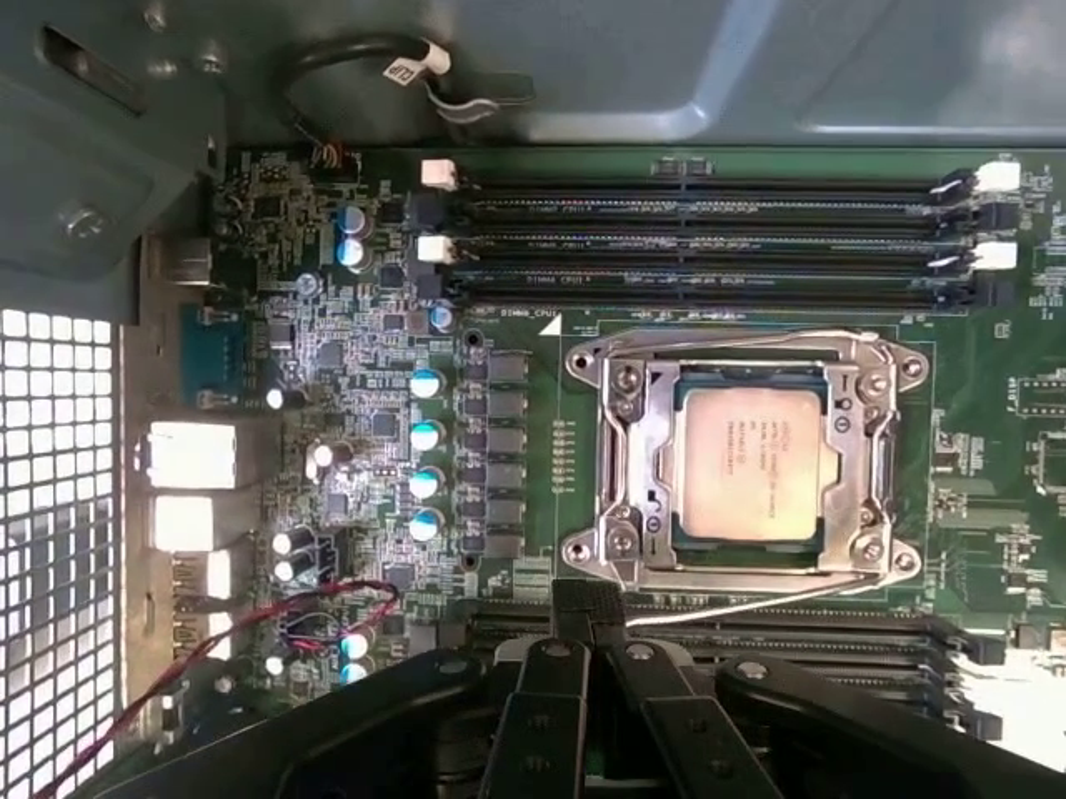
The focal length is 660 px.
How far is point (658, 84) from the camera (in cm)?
16.0
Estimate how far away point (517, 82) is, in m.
0.161
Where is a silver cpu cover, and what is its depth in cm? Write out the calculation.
Location: (742, 436)
Opposite edges: (598, 457), (891, 463)
Size in the image = √((891 - 598)² + (463 - 457)²) = 293 px
Actual size ≈ 8.1 cm
Distance = focal length · actual size / size in the image = 660 · 8.1 / 293 = 18.2 cm
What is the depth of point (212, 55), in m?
0.140
